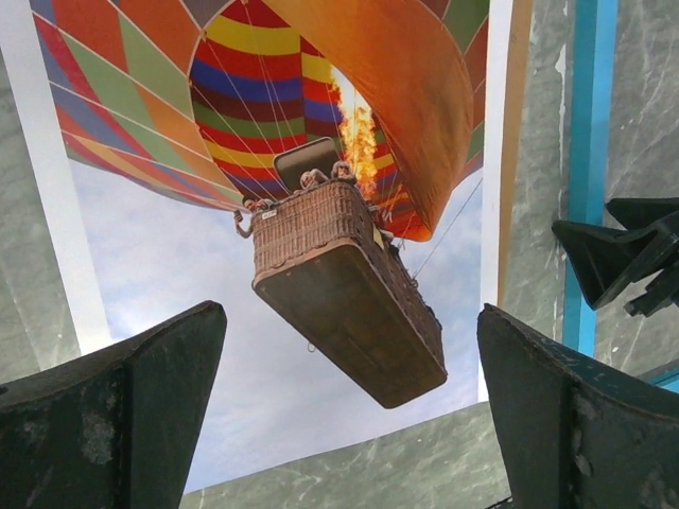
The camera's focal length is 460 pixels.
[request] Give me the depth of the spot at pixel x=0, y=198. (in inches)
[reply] 9.9in
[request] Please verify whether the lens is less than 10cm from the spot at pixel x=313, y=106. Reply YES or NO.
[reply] NO
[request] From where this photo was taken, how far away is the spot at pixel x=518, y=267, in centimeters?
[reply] 38.6cm
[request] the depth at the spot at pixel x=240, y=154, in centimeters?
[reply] 28.1cm
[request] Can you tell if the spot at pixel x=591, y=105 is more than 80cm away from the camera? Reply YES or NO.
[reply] NO
